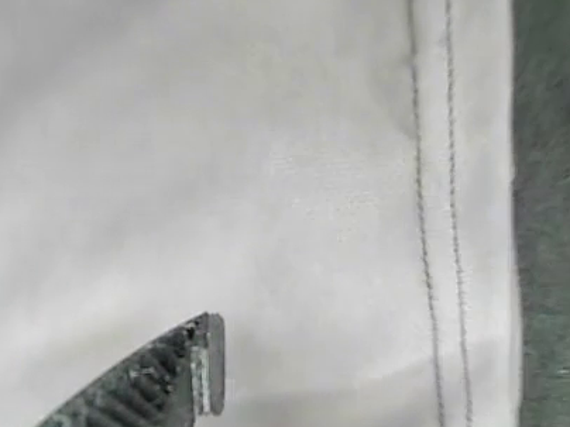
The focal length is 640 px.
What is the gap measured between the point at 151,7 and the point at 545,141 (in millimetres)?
99

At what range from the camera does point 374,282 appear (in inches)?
6.74

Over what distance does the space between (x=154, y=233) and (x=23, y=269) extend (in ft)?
0.114

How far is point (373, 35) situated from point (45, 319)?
0.108 m

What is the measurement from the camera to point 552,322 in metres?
0.177

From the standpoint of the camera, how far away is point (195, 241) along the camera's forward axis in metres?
0.168

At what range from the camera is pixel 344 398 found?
183 millimetres

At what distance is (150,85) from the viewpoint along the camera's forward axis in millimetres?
156

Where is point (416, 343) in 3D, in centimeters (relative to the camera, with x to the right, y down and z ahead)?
(3.6, 3.6, 17.8)

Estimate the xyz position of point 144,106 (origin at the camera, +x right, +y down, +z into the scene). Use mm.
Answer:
(-35, -27, 157)

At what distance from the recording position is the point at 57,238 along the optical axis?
16.1cm

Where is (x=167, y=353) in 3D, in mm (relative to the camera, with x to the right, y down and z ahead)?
(-22, 26, 117)

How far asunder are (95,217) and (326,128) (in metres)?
0.064

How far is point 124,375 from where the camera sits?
4.26 inches

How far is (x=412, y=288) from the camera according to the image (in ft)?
0.564

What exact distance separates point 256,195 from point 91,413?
0.079 metres

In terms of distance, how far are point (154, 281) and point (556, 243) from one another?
4.09 inches

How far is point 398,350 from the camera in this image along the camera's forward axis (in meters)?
0.178
